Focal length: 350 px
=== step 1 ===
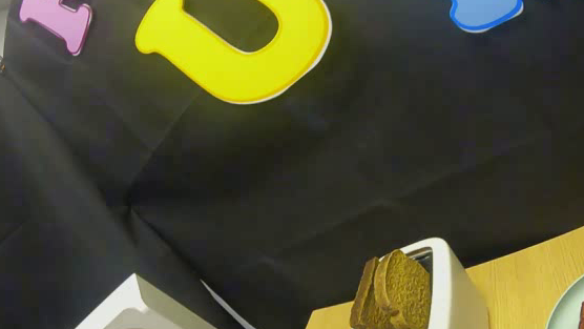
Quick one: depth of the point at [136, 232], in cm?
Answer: 76.3
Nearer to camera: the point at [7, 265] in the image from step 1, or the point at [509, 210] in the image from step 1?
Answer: point at [509, 210] in the image from step 1
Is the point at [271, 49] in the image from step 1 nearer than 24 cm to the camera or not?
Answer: no
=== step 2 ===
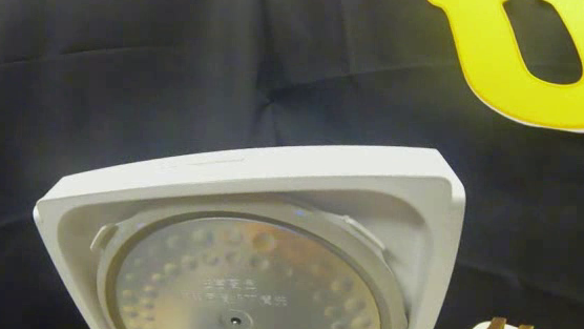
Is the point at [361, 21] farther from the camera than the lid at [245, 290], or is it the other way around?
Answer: point at [361, 21]
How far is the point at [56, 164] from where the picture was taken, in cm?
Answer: 63.2
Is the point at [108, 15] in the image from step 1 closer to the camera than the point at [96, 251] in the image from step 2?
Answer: no
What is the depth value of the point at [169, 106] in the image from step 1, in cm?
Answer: 57.0
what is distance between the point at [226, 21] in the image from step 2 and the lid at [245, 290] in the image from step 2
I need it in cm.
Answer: 76.1
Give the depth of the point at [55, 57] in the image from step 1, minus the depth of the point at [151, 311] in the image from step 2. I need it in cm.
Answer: 45.1
